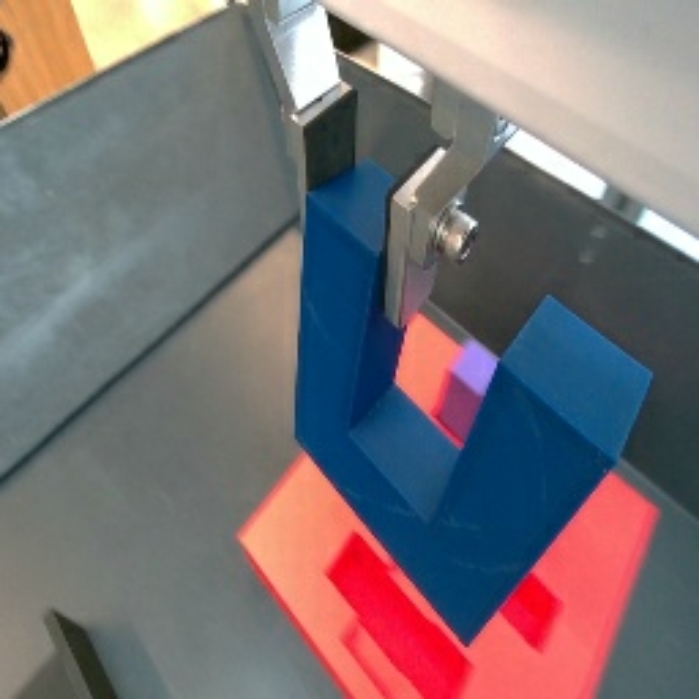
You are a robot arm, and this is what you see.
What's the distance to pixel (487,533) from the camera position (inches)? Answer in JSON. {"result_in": 5.4}
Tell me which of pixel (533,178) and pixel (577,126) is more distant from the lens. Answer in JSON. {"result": "pixel (533,178)"}
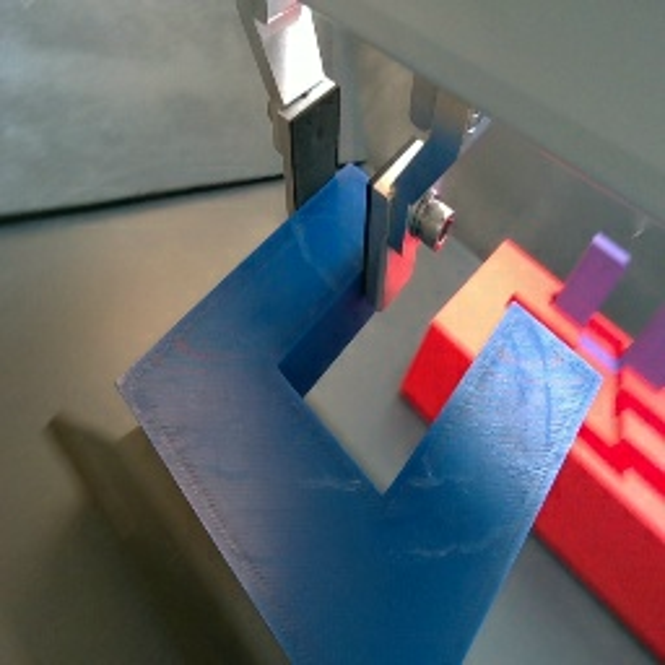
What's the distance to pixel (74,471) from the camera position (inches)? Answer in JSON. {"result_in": 5.7}
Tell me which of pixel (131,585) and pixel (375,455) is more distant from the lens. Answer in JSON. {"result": "pixel (375,455)"}
